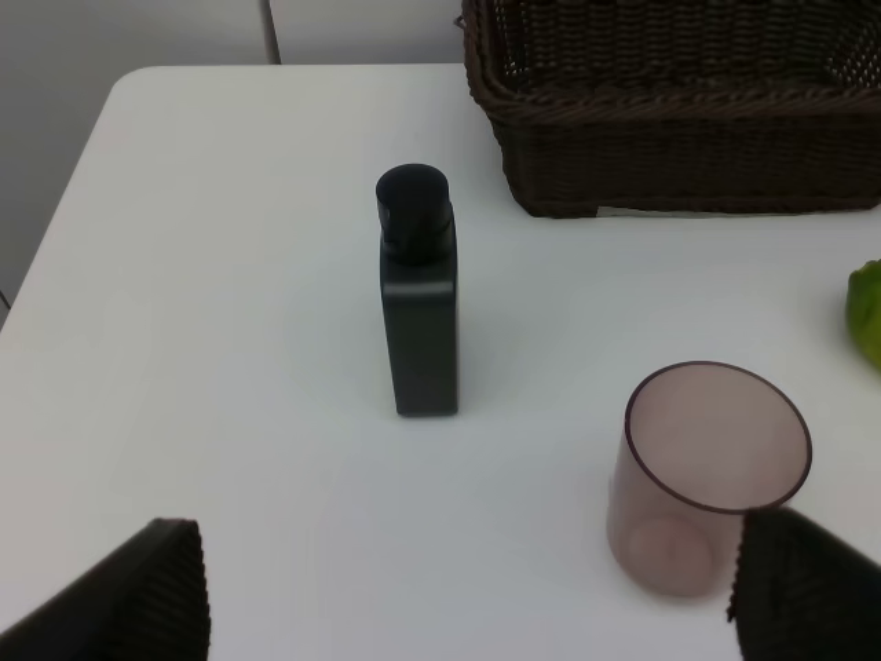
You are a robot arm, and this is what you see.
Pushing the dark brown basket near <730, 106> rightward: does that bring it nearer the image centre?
no

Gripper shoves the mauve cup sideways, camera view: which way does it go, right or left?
right

